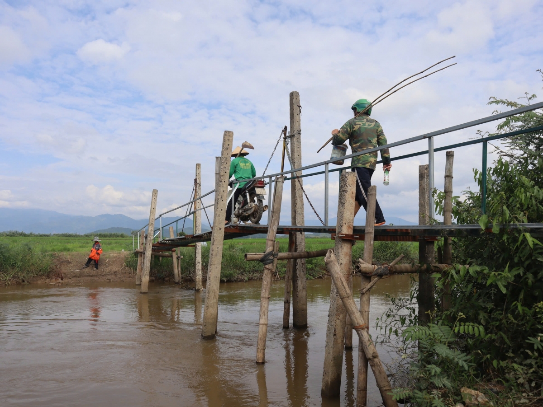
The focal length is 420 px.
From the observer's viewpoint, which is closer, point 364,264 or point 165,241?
point 364,264

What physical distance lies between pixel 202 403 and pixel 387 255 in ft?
49.5

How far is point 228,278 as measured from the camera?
17125mm

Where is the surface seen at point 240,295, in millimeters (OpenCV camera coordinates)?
(-1023, 3093, 14094)

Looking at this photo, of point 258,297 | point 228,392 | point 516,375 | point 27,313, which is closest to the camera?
point 516,375

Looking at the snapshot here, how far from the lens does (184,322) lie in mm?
10281

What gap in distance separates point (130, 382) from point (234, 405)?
1809 mm

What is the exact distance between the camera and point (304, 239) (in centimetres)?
880

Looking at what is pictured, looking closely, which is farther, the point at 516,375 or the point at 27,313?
the point at 27,313

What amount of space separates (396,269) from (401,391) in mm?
1364

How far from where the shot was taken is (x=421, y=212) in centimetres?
638

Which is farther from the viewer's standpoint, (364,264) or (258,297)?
(258,297)

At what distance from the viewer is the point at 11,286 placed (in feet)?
54.6

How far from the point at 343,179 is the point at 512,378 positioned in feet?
9.14

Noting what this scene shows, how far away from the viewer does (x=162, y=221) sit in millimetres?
16453

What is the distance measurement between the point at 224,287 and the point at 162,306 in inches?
154

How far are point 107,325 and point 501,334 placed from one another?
8.57 metres

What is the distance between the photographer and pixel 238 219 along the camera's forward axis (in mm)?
9680

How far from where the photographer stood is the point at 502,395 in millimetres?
3686

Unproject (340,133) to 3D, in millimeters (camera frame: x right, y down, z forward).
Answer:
(984, -1013, 6035)

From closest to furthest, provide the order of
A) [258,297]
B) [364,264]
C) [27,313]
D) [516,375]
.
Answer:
[516,375]
[364,264]
[27,313]
[258,297]

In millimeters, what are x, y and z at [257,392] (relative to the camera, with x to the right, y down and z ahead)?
(-196, 2596, 5773)

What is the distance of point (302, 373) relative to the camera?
254 inches
